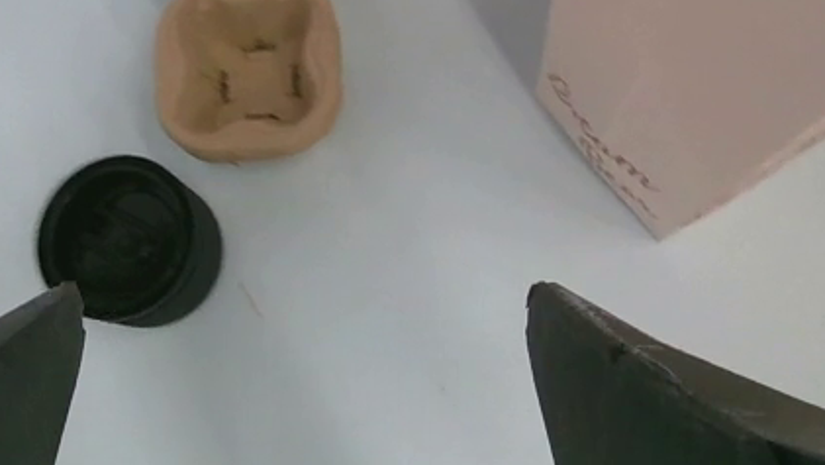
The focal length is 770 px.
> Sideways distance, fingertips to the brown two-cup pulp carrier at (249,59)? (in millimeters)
left 34
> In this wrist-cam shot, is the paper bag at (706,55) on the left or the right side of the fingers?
right
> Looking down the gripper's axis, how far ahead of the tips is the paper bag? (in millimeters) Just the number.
114
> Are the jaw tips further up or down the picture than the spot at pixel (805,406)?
up
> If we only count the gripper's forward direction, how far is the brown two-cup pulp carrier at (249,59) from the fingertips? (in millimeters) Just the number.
289
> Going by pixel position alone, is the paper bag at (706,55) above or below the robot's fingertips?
above
